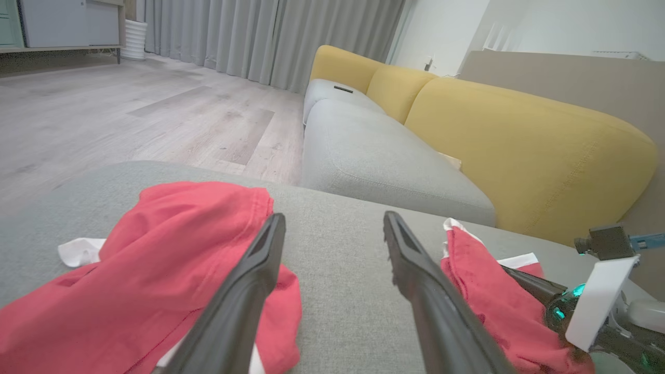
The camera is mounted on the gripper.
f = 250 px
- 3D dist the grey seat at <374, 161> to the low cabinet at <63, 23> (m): 2.36
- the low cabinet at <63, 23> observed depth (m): 1.56
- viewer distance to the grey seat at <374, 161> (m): 0.72
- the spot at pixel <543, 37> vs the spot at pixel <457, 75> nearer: spot at pixel <543, 37>
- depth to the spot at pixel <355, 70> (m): 2.64
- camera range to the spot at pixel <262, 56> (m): 3.29
